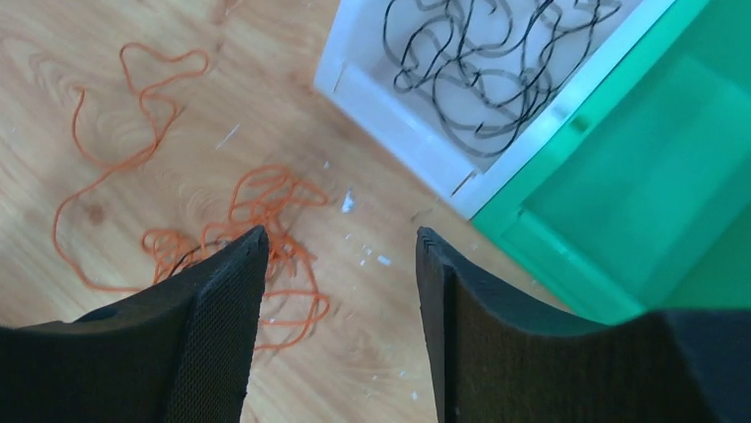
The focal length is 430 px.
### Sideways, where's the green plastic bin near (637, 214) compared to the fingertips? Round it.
My estimate is 17 cm right.

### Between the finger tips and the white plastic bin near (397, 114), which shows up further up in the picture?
The white plastic bin near (397, 114) is further up in the picture.

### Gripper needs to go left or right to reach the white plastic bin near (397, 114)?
It's right for the white plastic bin near (397, 114).

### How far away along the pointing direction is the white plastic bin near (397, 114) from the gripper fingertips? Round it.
That'd be 9 cm.

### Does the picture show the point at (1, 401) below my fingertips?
Yes.

